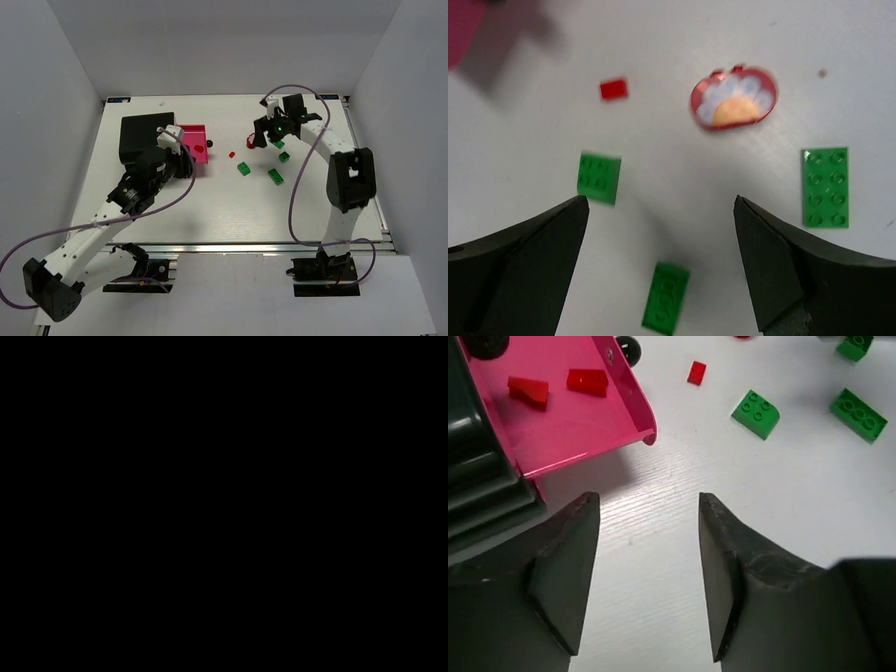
1. If you want to line up with the pink box @ [563, 426], is it a left or a right move?
left
2. Find the distance between the pink box @ [563, 426] and the camera. (Unit: inches) No need to be exact.
13 inches
